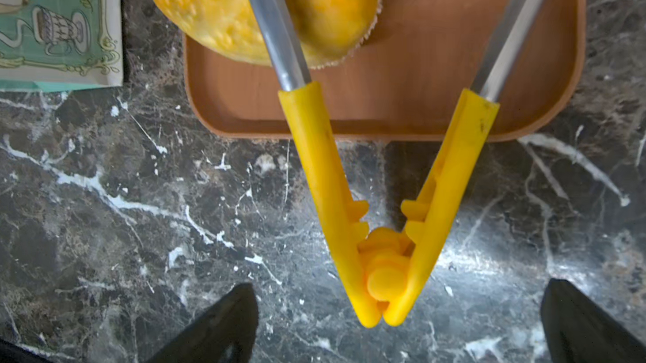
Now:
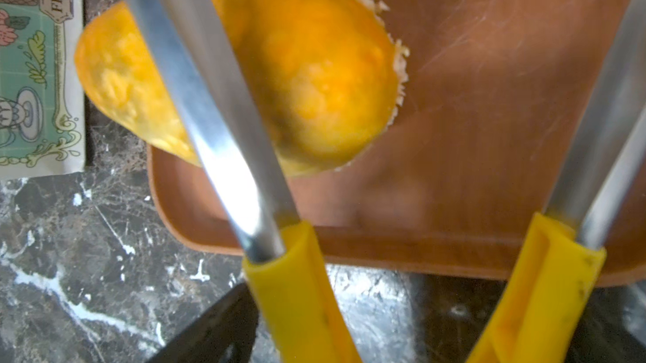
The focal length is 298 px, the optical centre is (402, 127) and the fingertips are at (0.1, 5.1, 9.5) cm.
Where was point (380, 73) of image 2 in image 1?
out of view
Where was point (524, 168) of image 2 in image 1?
[465, 73]
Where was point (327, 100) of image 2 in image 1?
out of view
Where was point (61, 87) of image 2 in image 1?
[103, 13]
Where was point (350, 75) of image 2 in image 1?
out of view
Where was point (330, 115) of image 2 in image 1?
[333, 8]
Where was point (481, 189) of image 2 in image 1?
[435, 88]
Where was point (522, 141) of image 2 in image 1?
[465, 54]
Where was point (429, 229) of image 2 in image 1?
[398, 117]
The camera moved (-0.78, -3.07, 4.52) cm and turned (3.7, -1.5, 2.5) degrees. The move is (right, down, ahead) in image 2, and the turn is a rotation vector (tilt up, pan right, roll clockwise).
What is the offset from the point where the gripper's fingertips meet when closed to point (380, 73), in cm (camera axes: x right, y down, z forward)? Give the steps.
In image 1: out of view, so can't triangulate
Estimated depth ≈ 8.2 cm
Right of the camera = (x − centre x) × depth ÷ focal length = (380 − 402) × 8.2 ÷ 298 = -0.6 cm
Down from the camera = (y − centre y) × depth ÷ focal length = (73 − 127) × 8.2 ÷ 298 = -1.5 cm
From the fingertips = (right, down, depth) − fingertips = (-0.6, -1.5, 8.2) − (0.1, 5.1, 9.5) = (-0.7, -6.6, -1.3) cm
Would the fingertips close on that exact spot? no
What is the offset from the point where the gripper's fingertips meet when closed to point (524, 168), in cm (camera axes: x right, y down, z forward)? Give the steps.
In image 1: (465, 73)
Lens distortion: small, but non-square pixels can throw off triangulation
Estimated depth ≈ 10.3 cm
Right of the camera = (x − centre x) × depth ÷ focal length = (524 − 402) × 10.3 ÷ 298 = 4.2 cm
Down from the camera = (y − centre y) × depth ÷ focal length = (168 − 127) × 10.3 ÷ 298 = 1.4 cm
From the fingertips = (right, down, depth) − fingertips = (4.2, 1.4, 10.3) − (0.1, 5.1, 9.5) = (4.1, -3.7, 0.8) cm
Would the fingertips close on that exact spot? no
